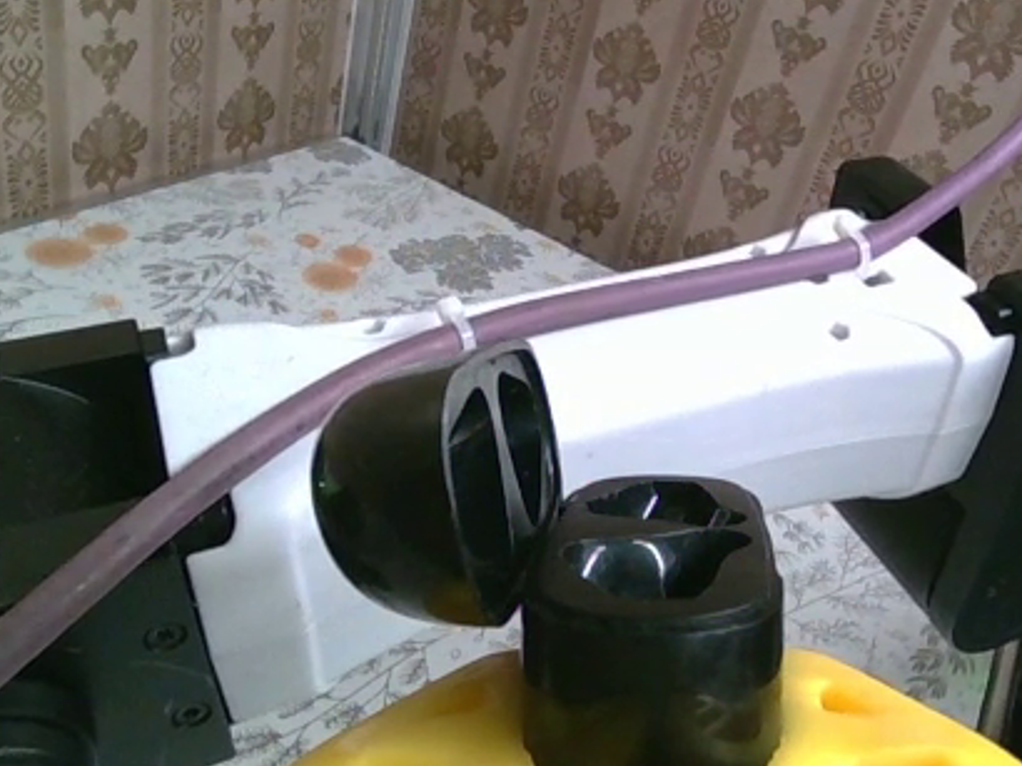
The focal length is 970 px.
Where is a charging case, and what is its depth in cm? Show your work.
Pixel: (646, 622)
Endpoints: (524, 691), (781, 691)
Apparent size = 781 - 524 = 257 px
Real size ≈ 1.9 cm
Distance from the camera = focal length · real size / apparent size = 970 · 1.9 / 257 = 7.2 cm
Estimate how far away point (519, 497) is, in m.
0.086
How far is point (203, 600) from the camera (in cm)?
16.0
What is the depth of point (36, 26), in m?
0.663
